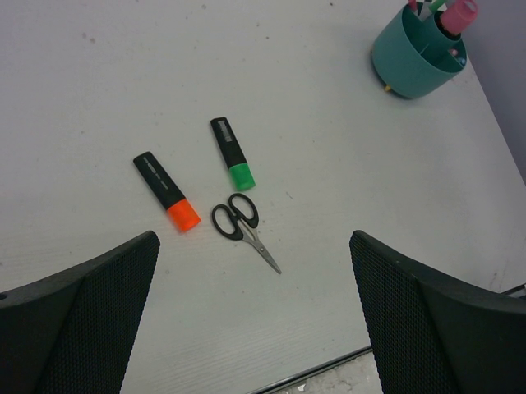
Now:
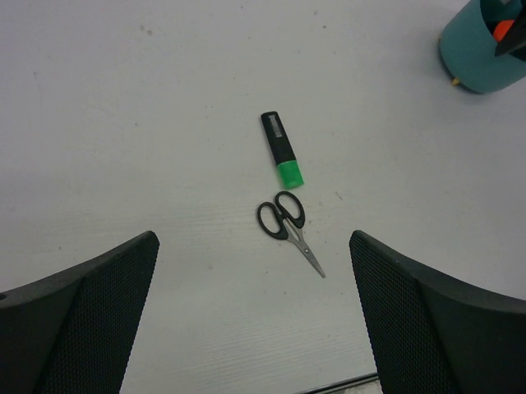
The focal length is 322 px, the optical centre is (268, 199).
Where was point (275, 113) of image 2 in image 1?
[224, 119]
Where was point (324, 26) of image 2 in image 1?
[266, 37]
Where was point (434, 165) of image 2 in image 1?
[374, 163]
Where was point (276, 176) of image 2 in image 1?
[228, 179]
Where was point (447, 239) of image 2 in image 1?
[390, 230]
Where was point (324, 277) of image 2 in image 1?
[280, 273]
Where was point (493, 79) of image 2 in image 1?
[418, 85]
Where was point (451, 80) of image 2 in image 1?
[384, 86]
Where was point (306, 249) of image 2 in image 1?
[262, 248]
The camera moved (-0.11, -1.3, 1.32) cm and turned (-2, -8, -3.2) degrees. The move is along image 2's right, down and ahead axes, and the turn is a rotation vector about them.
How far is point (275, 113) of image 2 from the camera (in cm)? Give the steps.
Same point in image 1: (224, 119)
Lens distortion: small
Corrected for the turn = (224, 119) rotated by (2, 8, 3.2) degrees = (274, 107)
Disparity in y = 107 - 113 = -6 px, too small to triangulate
Depth ≈ 41.7 cm
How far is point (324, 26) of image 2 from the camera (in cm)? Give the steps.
Same point in image 1: (266, 37)
Lens distortion: small
Corrected for the turn = (266, 37) rotated by (2, 8, 3.2) degrees = (321, 22)
Disparity in y = 22 - 26 = -4 px, too small to triangulate
Depth ≈ 49.3 cm
